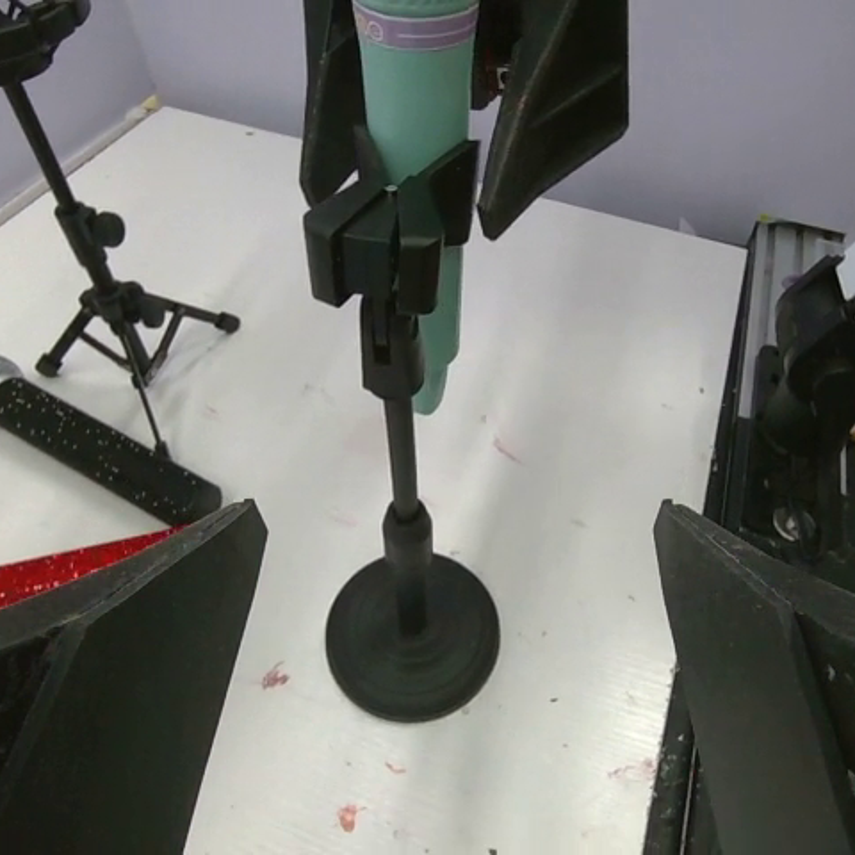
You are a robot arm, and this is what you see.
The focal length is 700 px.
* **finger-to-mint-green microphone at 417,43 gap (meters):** 0.13
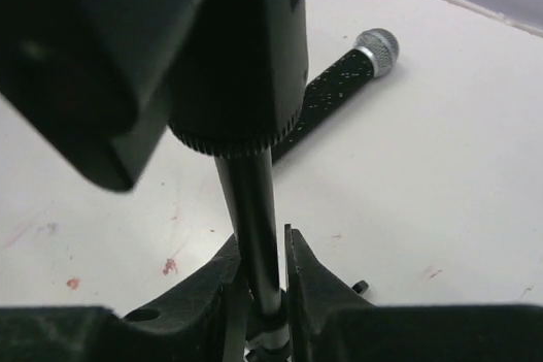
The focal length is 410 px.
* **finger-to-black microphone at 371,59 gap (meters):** 0.33
